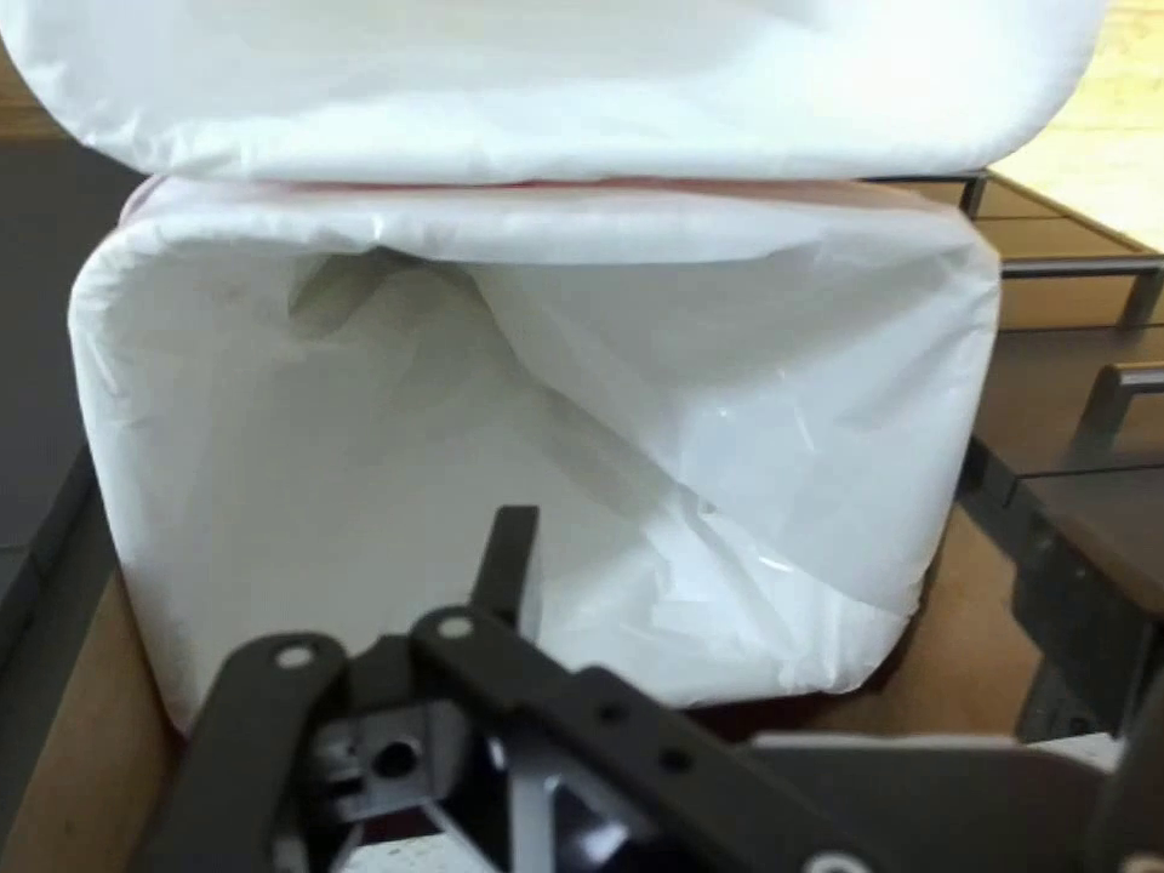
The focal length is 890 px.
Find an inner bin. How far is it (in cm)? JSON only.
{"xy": [332, 414], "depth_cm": 53.3}
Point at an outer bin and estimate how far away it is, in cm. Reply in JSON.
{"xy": [551, 140], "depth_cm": 30.5}
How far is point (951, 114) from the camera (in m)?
0.344
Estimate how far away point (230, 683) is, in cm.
10.1
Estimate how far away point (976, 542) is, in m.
0.422
